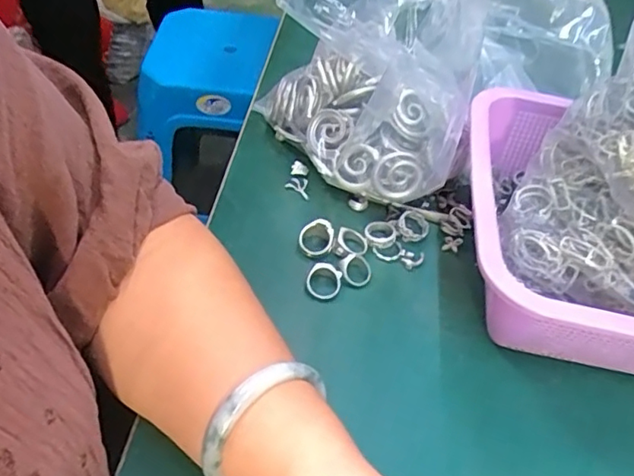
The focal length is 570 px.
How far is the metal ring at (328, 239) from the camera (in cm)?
40.6
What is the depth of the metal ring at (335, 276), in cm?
38.9
